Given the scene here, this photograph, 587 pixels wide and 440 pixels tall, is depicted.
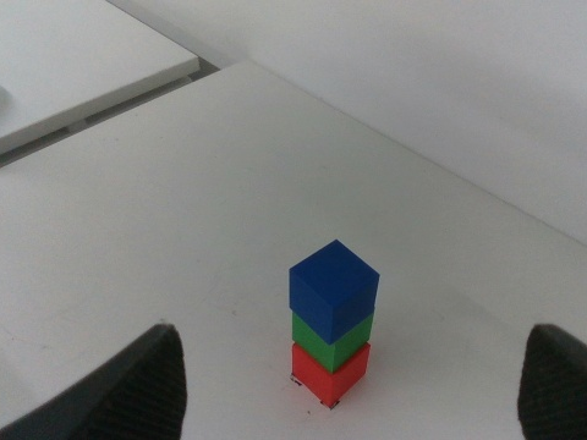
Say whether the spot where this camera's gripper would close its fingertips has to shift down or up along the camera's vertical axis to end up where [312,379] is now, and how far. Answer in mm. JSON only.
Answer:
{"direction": "down", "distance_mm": 111}

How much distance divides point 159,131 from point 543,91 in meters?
0.49

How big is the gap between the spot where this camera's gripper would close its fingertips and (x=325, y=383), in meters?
0.38

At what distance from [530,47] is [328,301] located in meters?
0.36

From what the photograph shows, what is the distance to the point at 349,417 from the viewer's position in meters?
0.49

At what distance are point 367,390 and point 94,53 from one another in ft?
2.27

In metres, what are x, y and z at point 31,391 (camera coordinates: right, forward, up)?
(-0.234, 0.511, -0.153)

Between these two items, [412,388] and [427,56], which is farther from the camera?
[427,56]

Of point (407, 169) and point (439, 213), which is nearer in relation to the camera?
point (439, 213)

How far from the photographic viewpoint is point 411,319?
56.7 cm

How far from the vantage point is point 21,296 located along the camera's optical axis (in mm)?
582

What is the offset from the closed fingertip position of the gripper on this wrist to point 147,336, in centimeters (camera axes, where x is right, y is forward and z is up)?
(-4.1, -0.9, 0.9)

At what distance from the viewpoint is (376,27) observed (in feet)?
2.29

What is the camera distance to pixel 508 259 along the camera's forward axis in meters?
0.62

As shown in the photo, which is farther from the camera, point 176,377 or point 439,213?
point 439,213

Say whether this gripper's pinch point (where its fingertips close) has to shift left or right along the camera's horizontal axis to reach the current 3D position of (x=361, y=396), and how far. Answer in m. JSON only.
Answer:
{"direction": "right", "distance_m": 0.049}

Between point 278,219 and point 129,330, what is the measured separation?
20.8 cm

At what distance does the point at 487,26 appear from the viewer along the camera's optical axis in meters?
0.58

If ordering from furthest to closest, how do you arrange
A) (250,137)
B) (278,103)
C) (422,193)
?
(278,103) → (250,137) → (422,193)

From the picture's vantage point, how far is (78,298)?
580mm

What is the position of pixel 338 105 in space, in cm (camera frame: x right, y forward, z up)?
(6.7, 83.1, 17.2)

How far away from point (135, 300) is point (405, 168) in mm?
377

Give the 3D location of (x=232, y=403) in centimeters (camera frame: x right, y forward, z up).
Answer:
(-5.4, 50.2, -16.5)

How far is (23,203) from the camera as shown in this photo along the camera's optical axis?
67.4 cm

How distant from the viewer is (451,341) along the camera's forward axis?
0.55 meters

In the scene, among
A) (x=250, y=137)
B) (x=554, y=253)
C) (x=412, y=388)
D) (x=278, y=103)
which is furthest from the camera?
(x=278, y=103)

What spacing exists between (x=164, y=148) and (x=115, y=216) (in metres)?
0.13
